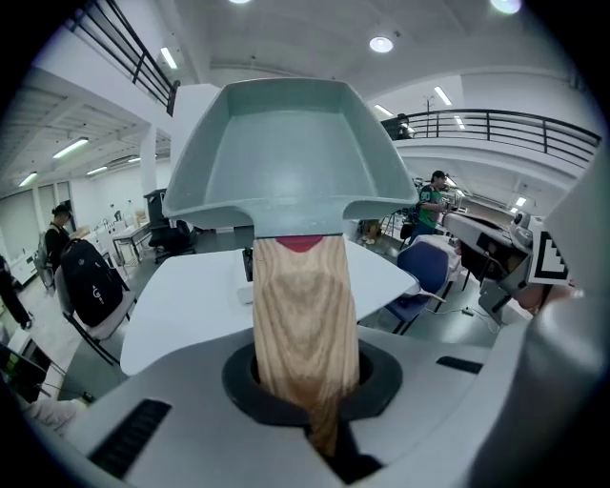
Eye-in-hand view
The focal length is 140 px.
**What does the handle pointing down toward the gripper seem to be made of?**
Wood, with visible grain

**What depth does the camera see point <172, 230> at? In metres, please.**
1.482 m

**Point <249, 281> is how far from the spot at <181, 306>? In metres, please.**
0.265 m

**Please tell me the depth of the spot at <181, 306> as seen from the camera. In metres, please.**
0.377 m

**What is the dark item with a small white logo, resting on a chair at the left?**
A black backpack

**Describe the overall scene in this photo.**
This is a wide, round-edged view of a bright indoor workspace with white walls, ceiling lights and a railed upper level. A large scoop-like tool fills the middle of the view, in front of a white table. Chairs, equipment and a few people can be seen around the room.

